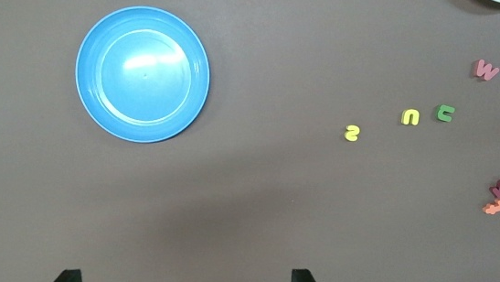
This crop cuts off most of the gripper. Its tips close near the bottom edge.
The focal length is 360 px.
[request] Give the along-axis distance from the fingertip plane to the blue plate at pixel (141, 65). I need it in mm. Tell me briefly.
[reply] About 382 millimeters along the axis.
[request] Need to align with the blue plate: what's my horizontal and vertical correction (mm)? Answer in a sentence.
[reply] Move the gripper 94 millimeters to the left and 146 millimeters up.
